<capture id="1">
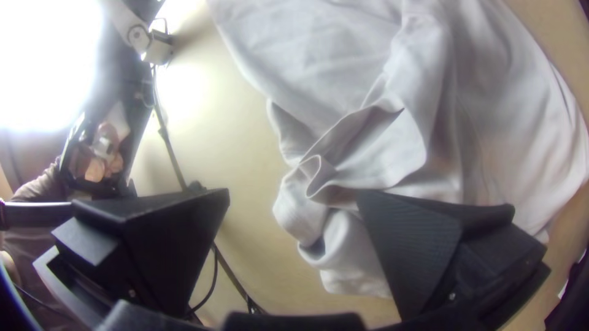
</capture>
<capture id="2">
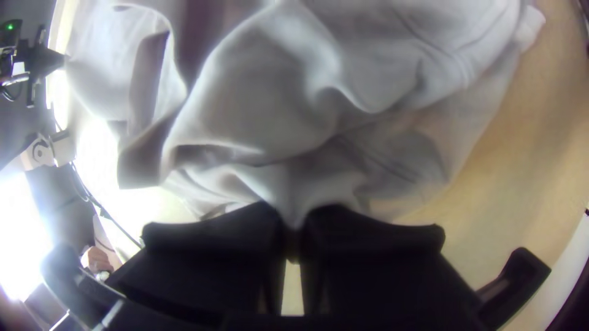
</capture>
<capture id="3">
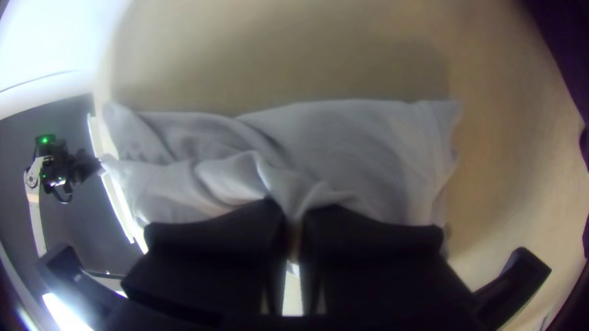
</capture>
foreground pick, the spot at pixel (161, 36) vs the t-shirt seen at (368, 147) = t-shirt seen at (368, 147)
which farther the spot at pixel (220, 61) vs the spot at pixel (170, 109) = spot at pixel (170, 109)
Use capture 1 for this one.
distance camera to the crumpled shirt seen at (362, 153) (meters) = 0.16
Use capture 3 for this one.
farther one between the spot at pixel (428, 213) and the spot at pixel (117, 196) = spot at pixel (117, 196)
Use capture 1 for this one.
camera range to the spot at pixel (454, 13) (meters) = 0.14
